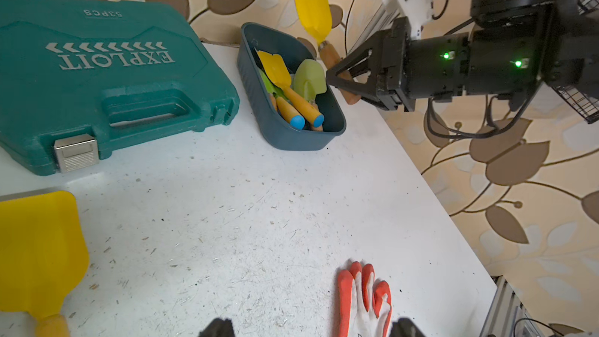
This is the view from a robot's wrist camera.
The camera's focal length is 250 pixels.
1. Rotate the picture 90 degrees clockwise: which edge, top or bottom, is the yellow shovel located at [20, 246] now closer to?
top
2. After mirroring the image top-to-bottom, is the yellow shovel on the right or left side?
left
